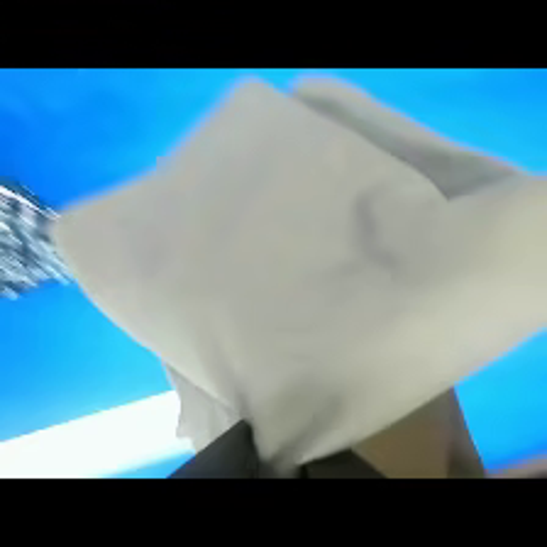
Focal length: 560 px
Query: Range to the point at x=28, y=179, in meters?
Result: Estimated at 0.504 meters.
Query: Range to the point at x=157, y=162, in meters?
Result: Estimated at 0.492 meters.
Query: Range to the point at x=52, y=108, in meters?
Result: Estimated at 0.501 meters.
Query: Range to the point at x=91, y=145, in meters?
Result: Estimated at 0.499 meters.
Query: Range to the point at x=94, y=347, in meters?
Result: Estimated at 0.507 meters.
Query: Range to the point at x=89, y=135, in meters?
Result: Estimated at 0.500 meters.
